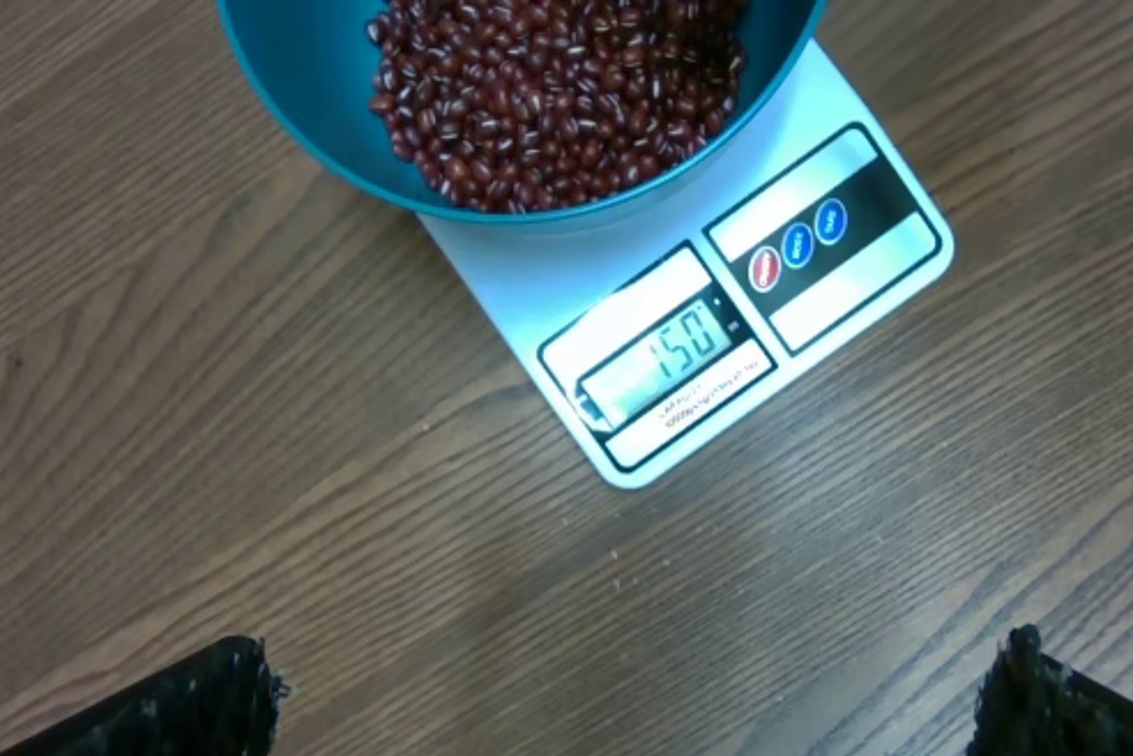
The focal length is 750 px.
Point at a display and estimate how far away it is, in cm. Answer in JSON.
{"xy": [664, 358], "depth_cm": 26.7}
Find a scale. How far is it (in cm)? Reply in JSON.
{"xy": [668, 310], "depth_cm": 26.6}
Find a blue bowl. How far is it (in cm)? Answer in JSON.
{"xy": [305, 54], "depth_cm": 22.4}
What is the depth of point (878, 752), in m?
0.272
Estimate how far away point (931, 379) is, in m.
0.278
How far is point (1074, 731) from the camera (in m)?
0.077
